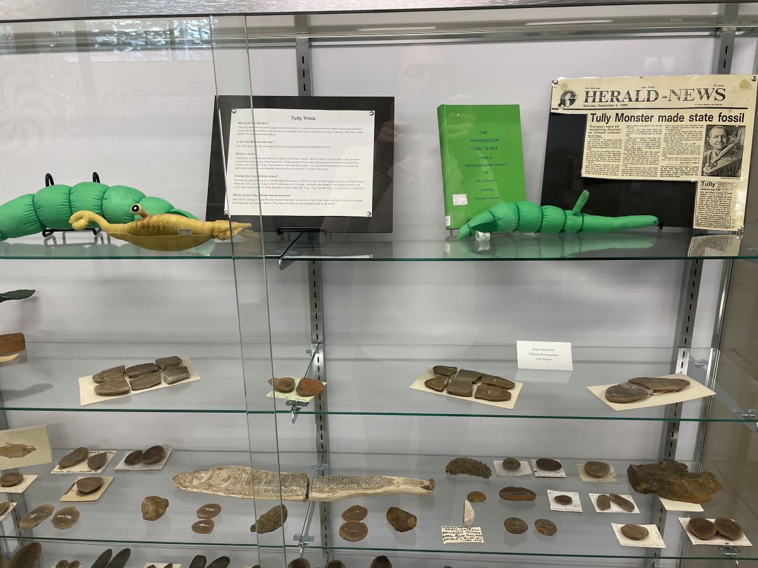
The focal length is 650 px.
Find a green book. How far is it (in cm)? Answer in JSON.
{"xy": [479, 158], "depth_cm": 119.0}
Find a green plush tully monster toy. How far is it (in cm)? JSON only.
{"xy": [549, 219], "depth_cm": 116.9}
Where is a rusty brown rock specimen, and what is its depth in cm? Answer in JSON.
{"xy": [673, 481], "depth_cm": 130.9}
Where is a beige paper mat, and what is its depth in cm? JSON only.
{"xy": [656, 399], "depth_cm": 120.4}
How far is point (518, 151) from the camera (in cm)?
120.1
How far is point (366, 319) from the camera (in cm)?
136.6
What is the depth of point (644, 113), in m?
1.160
